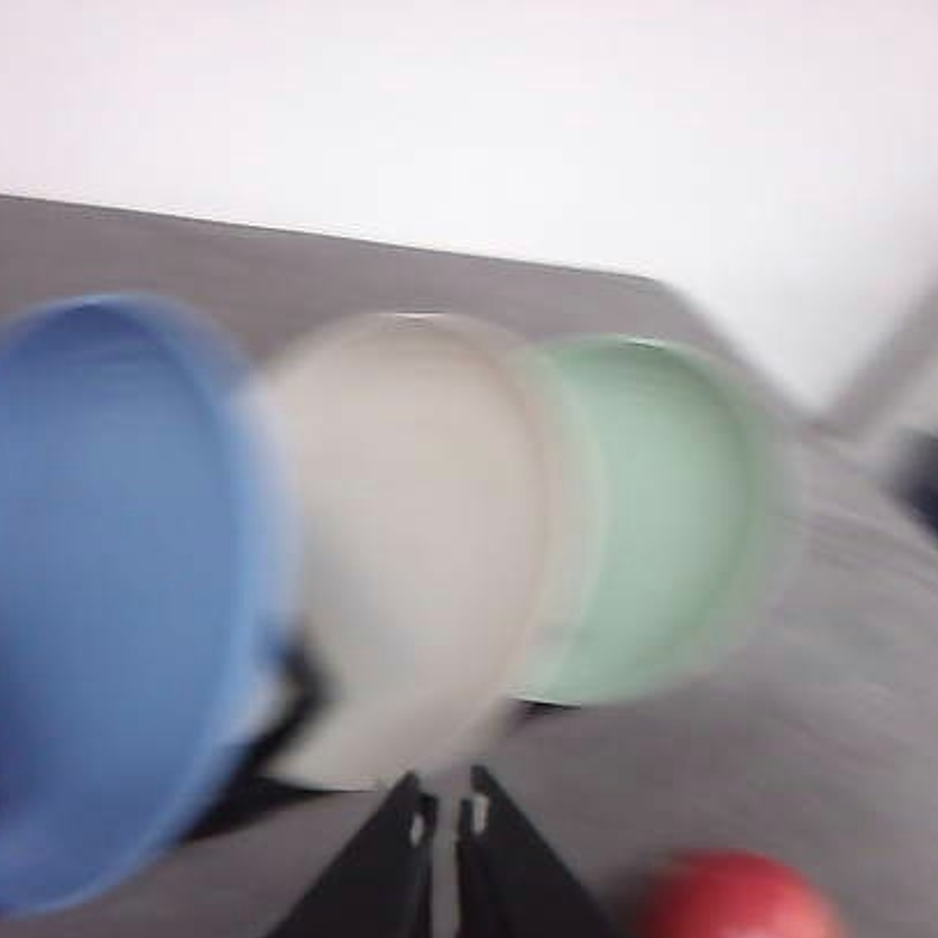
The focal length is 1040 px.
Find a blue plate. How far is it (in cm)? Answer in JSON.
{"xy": [74, 531], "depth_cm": 39.5}
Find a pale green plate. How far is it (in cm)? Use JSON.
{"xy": [683, 471], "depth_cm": 56.8}
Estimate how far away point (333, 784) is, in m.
0.44
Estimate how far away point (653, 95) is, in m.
0.99
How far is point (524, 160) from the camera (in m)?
0.97
